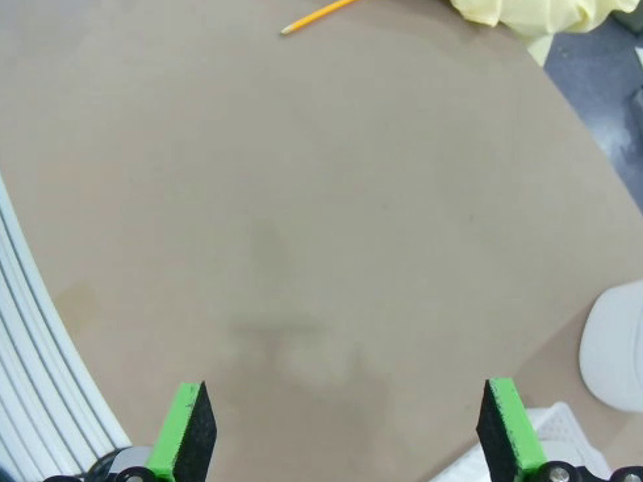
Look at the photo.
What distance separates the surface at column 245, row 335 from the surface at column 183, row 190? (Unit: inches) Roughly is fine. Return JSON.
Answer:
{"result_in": 6}
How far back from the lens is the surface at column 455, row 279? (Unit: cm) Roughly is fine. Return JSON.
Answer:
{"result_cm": 44}
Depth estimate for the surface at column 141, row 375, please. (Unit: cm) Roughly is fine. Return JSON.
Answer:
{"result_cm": 40}
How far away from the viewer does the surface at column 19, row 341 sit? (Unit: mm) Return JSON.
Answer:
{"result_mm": 517}
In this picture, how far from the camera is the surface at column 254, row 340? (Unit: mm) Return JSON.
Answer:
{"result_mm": 413}
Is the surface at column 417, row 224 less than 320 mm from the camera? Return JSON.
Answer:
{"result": false}
